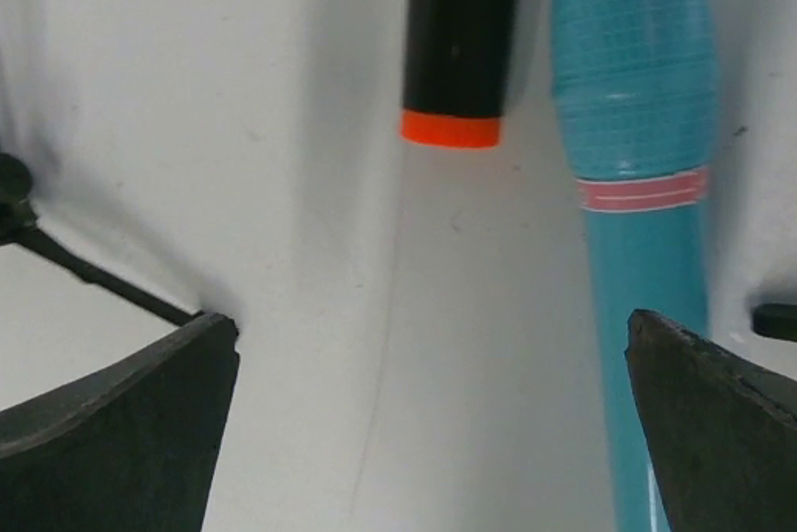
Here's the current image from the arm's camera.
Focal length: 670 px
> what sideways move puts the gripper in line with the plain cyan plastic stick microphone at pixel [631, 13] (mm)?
It's 50mm right.
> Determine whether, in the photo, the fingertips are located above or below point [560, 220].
In the photo, the fingertips are below point [560, 220].
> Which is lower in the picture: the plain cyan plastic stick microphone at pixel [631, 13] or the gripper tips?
The gripper tips are lower in the picture.
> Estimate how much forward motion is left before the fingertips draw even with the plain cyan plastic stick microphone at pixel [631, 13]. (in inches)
2.8in or so.
